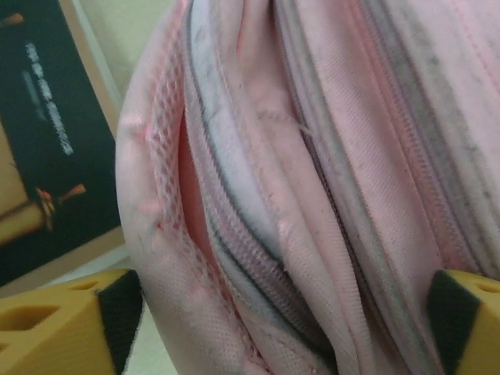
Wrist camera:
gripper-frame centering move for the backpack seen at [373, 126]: 0.022 m right / 0.041 m up.
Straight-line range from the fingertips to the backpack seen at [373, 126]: 0.050 m.
